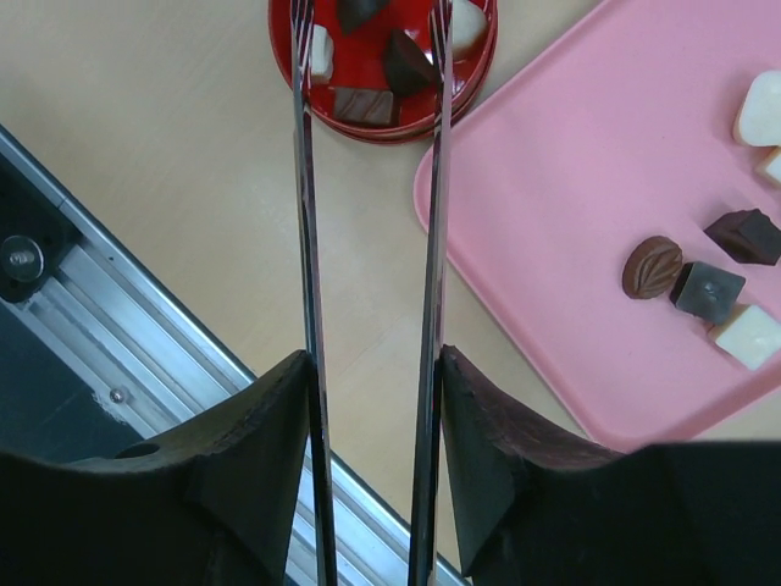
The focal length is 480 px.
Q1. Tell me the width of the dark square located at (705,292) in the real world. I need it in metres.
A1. 0.028 m.

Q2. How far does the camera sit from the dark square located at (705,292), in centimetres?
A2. 24.3 cm.

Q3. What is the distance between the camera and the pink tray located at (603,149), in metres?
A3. 0.253 m.

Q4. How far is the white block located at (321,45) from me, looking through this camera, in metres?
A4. 0.239 m.

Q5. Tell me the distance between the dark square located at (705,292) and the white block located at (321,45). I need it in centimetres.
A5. 23.0 cm.

